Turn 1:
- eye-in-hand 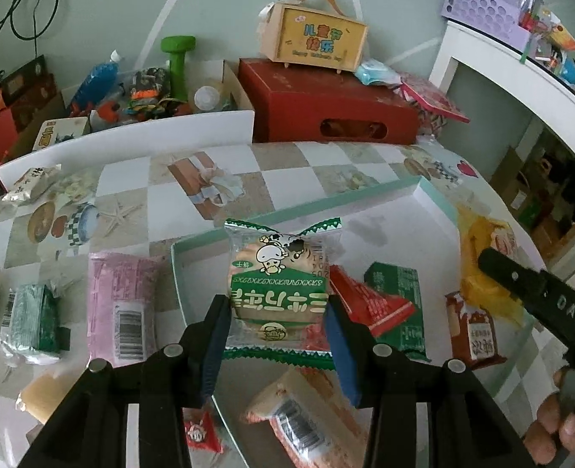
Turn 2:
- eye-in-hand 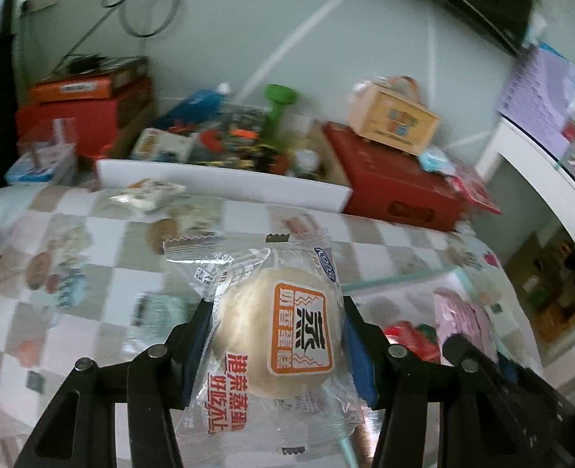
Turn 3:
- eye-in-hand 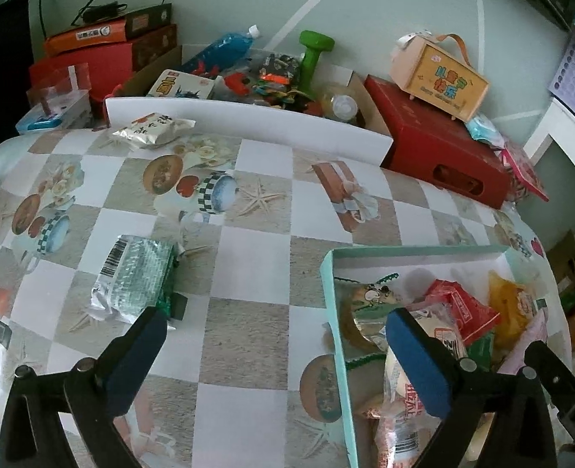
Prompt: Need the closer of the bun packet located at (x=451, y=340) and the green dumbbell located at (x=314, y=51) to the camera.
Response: bun packet

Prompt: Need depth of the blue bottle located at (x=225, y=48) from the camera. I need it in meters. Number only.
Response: 0.407

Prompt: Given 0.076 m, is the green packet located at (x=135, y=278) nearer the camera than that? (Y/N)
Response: N

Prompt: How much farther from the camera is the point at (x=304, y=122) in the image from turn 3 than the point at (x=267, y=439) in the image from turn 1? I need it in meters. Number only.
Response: 0.180

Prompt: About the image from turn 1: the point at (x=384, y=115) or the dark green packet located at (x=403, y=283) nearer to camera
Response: dark green packet located at (x=403, y=283)

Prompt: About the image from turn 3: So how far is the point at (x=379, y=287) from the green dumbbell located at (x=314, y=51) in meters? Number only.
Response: 0.481

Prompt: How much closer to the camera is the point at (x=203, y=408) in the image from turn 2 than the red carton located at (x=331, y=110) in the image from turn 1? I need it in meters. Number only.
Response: 0.333

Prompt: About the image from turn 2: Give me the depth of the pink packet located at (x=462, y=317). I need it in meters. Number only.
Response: 0.153

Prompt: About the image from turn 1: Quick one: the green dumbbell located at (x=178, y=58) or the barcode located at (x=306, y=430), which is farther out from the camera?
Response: green dumbbell

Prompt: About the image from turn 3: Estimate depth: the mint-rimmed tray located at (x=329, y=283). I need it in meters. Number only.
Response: 0.190

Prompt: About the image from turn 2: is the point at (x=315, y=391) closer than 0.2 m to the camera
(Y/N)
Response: Y

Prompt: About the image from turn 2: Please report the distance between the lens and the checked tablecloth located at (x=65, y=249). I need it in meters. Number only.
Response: 0.227

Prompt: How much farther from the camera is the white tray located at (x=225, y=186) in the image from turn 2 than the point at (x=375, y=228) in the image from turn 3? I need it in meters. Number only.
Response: 0.110

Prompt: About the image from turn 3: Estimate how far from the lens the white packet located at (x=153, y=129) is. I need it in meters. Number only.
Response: 0.241

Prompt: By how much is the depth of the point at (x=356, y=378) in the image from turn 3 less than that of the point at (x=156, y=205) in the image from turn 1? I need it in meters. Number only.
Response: 0.060

